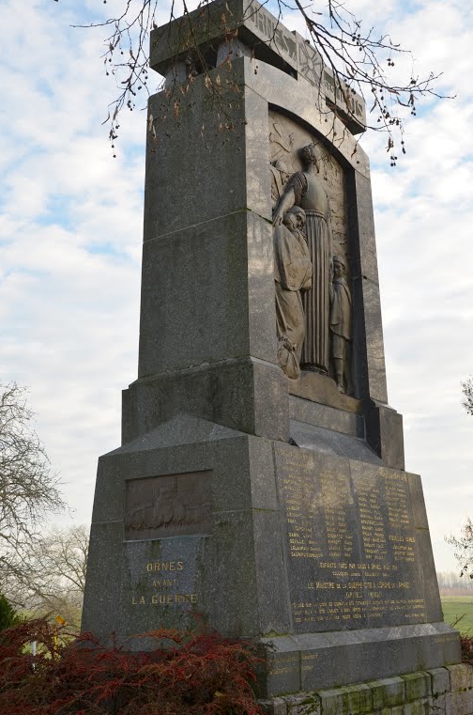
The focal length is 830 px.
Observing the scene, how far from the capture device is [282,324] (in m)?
8.78

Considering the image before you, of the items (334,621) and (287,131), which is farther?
(287,131)

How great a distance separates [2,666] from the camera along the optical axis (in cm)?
603

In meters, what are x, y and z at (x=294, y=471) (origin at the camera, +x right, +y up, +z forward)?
(0.52, -1.03, 7.40)

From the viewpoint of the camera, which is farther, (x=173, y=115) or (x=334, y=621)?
(x=173, y=115)

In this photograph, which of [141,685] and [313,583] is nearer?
[141,685]

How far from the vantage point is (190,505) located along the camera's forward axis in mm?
7082

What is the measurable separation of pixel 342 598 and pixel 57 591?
1948 centimetres

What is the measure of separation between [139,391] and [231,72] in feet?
11.0

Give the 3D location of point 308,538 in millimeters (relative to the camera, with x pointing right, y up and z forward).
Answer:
(643, -1622, 7305)

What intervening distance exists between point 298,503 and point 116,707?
91.9 inches

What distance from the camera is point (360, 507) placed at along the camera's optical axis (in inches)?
327

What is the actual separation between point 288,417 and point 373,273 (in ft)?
11.2

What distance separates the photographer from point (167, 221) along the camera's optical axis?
28.7 feet

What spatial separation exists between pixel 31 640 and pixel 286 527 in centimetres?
227

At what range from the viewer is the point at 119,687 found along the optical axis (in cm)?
574

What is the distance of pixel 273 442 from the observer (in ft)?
24.0

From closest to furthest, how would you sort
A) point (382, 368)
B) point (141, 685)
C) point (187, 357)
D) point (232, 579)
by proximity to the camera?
point (141, 685) → point (232, 579) → point (187, 357) → point (382, 368)

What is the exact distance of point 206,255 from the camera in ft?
27.2

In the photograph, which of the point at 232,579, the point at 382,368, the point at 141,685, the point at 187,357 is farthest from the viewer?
the point at 382,368

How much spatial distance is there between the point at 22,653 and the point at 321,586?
8.49 ft

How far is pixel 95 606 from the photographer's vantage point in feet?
24.1

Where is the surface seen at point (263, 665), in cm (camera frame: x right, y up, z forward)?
(20, -230, 605)
